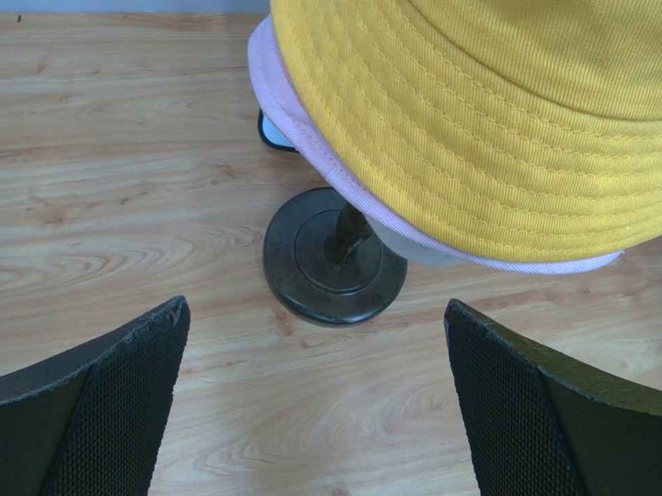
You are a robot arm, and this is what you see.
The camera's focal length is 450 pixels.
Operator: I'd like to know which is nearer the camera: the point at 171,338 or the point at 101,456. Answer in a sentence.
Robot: Between the point at 171,338 and the point at 101,456, the one more in the foreground is the point at 101,456.
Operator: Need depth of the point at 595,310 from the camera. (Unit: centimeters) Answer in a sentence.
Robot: The distance between the lens and the point at 595,310 is 53.9 cm.
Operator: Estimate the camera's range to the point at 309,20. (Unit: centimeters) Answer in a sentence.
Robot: In this image, the depth of the point at 309,20 is roughly 14.8 cm.
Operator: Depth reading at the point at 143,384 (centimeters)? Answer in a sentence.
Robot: The point at 143,384 has a depth from the camera of 11.0 cm.
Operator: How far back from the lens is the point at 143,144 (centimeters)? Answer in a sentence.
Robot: The z-distance from the camera to the point at 143,144 is 49.6 cm.
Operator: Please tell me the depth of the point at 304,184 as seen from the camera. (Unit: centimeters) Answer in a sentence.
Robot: The image puts the point at 304,184 at a depth of 51.9 cm.
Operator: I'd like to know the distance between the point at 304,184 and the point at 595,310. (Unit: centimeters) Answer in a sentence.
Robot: The point at 304,184 and the point at 595,310 sit about 37.7 cm from each other.
